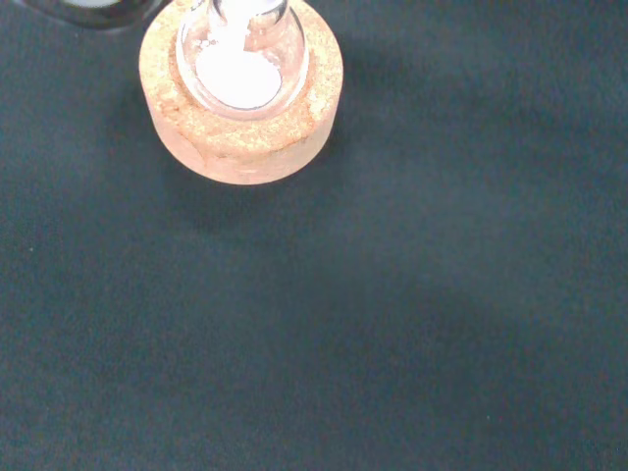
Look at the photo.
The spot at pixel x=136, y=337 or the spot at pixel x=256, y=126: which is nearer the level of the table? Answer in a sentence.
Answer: The spot at pixel x=136, y=337 is lower.
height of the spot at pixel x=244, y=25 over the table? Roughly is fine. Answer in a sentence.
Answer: It's 2 inches up.
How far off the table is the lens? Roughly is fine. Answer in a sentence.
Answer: It's 9 inches up.
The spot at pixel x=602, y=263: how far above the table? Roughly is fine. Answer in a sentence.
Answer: It's 0 inches up.
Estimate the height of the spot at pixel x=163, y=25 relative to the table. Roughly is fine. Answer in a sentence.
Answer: Its height is 1 inch.
